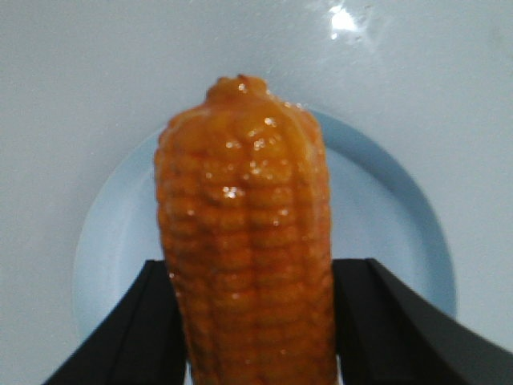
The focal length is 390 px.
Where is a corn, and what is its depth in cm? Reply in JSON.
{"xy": [241, 170], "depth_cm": 8.1}
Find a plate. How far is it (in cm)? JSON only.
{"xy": [383, 220], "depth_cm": 20.6}
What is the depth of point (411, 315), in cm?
8.2
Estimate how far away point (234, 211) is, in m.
0.08
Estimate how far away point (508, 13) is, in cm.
21.4
